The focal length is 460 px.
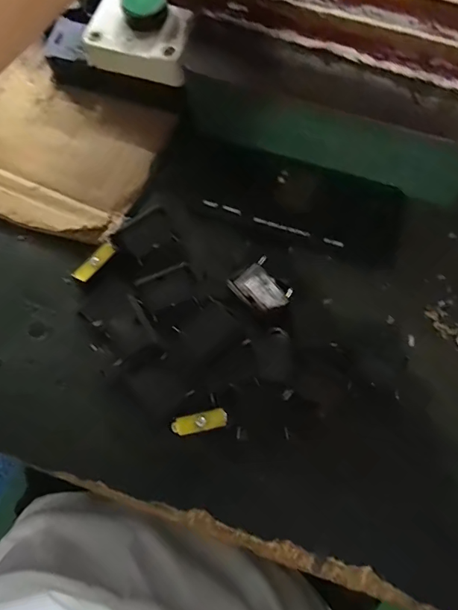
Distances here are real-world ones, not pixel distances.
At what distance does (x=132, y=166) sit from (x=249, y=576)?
0.33 meters

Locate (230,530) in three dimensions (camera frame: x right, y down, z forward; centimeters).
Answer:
(0.1, 12.7, 27.2)

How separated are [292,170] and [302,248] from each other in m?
0.06

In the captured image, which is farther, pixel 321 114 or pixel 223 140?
pixel 223 140

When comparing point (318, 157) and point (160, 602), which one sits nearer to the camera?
point (318, 157)

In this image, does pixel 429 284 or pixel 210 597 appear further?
pixel 210 597

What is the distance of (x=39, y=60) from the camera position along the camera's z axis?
349 millimetres

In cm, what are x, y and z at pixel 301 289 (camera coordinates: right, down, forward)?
(4.7, -1.0, 29.1)

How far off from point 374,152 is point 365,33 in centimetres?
6.8

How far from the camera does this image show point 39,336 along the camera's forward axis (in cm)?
30.4

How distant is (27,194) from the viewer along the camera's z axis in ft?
1.07

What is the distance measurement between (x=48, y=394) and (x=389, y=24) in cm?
29.4

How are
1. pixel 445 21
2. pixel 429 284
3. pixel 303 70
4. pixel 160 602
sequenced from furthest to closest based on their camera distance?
pixel 160 602
pixel 429 284
pixel 303 70
pixel 445 21

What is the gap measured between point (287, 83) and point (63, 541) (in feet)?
1.20

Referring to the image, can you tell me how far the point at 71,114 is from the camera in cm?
33.7

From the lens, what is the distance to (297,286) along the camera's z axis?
291 mm

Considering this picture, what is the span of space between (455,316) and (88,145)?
27.8cm

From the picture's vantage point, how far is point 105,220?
315 millimetres

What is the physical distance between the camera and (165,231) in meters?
0.31

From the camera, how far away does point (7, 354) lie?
0.30m

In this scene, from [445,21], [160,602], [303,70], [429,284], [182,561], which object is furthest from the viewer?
[182,561]

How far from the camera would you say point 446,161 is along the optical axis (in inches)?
10.68

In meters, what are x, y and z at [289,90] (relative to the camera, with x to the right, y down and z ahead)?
(0.037, -0.129, 0.270)
